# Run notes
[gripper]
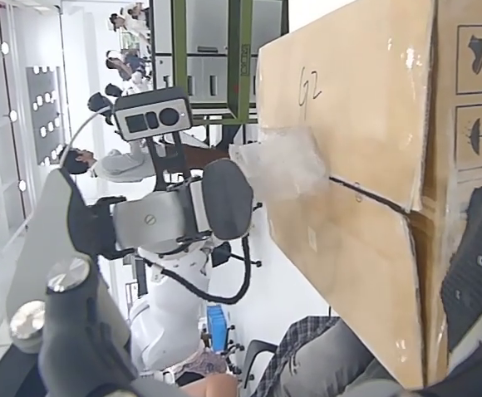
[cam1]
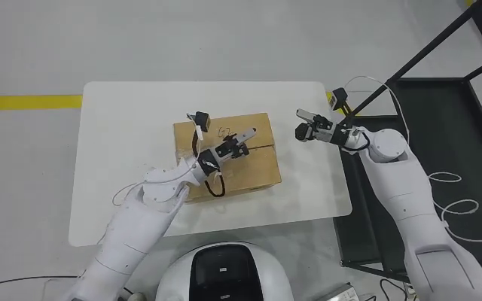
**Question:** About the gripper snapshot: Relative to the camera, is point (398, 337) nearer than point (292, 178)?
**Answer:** Yes

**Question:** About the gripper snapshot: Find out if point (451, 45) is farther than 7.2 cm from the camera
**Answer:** Yes

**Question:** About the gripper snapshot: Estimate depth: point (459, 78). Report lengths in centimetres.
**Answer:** ~18.1 cm

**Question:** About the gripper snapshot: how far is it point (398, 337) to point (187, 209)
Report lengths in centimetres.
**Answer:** ~18.0 cm

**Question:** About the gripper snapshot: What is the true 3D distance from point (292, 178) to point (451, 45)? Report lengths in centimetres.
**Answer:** ~15.5 cm

